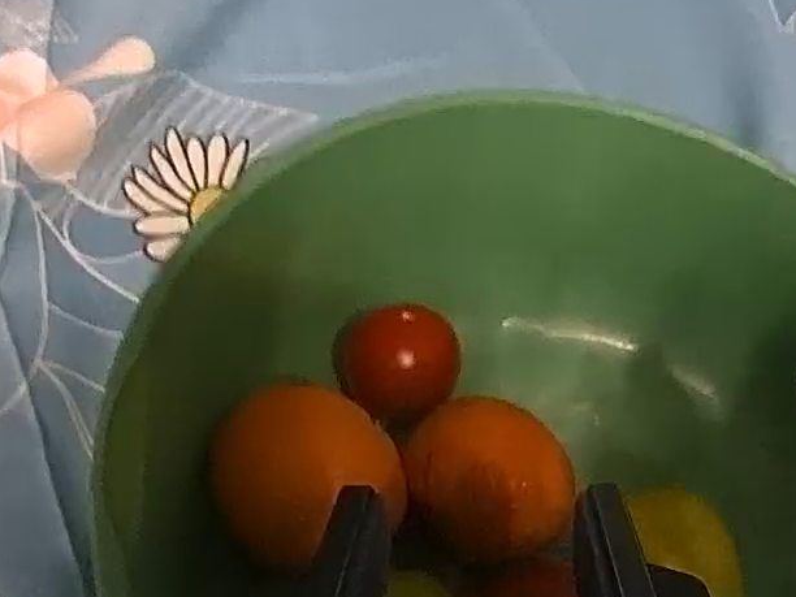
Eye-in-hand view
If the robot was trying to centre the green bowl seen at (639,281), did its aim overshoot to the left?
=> yes
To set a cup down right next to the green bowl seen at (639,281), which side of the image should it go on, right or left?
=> right
